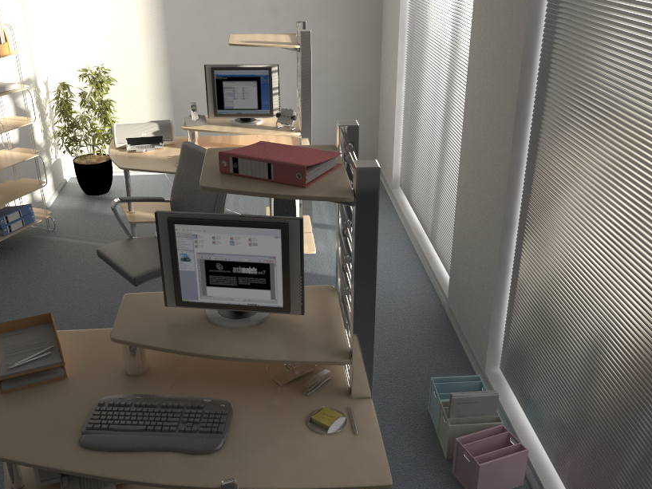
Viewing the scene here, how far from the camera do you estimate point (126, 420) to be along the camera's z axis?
7.50 ft

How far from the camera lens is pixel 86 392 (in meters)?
2.46

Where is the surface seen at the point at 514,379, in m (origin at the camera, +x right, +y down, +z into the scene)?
(0.93, 0.67, 3.51)

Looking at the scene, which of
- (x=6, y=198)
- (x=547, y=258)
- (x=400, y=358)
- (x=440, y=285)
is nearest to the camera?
(x=547, y=258)

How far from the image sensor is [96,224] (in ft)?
18.7

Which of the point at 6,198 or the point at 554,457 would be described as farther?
the point at 6,198

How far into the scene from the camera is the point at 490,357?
3.72 meters

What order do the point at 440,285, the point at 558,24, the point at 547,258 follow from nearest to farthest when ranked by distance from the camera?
the point at 558,24 → the point at 547,258 → the point at 440,285

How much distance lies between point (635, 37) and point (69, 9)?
5240 mm

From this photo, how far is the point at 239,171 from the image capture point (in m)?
2.28

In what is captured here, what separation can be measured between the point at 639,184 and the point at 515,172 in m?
1.03

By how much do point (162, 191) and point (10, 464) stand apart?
402cm

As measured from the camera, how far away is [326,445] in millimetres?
2212

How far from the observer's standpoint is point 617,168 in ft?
7.95

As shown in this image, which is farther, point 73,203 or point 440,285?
point 73,203

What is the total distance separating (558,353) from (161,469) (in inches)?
67.4

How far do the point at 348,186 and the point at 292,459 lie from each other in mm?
860

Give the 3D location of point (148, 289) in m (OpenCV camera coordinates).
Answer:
(-1.19, 0.30, 4.70)

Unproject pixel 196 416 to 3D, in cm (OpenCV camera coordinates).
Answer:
(-42, 56, 230)

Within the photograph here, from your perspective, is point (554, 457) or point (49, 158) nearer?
point (554, 457)

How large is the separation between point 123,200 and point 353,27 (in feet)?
10.8

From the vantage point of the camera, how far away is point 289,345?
8.03 feet

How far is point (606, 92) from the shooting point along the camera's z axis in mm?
2480
